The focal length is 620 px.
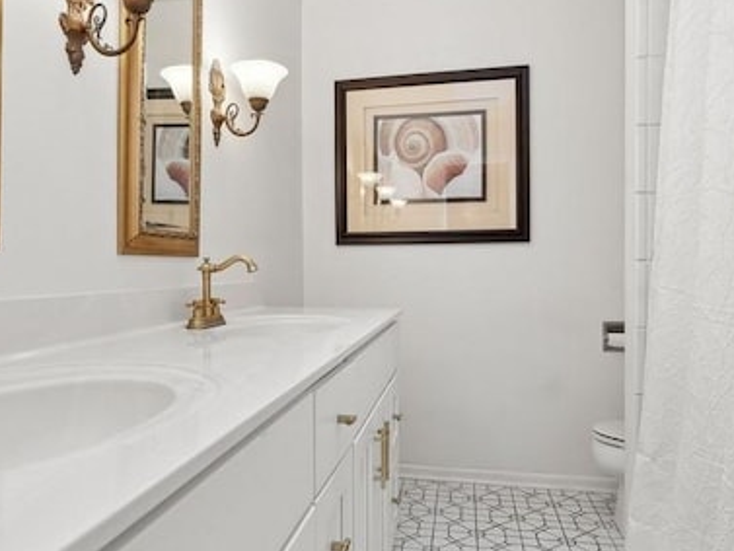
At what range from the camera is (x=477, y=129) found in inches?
110

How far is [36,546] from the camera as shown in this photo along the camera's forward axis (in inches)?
13.1

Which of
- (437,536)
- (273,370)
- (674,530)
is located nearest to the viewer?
(273,370)

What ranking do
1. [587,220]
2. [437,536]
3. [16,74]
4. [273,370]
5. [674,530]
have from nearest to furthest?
[273,370] < [16,74] < [674,530] < [437,536] < [587,220]

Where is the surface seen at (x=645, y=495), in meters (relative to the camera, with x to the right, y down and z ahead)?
(0.68, 0.54, 1.58)

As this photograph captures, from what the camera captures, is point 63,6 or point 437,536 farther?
point 437,536

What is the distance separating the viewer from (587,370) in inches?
107

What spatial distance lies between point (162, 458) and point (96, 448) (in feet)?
0.22

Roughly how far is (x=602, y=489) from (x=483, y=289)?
38.9 inches

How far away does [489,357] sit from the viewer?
2806 millimetres

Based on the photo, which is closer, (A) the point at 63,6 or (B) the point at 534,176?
(A) the point at 63,6

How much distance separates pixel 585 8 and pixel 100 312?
2.40 metres

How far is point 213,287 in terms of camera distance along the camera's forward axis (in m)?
1.85

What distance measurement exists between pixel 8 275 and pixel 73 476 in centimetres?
73

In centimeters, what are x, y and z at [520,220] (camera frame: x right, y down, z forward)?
(67, -24, 276)

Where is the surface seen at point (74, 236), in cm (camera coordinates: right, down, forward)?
(-60, -8, 121)

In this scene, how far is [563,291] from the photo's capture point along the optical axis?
8.99 feet

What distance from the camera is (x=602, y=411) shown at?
272 centimetres

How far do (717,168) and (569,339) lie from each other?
149 centimetres

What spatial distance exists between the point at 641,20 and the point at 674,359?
1.02m

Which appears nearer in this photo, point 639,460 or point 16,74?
point 16,74

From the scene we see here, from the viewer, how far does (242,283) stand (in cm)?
209

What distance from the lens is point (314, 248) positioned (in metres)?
2.95
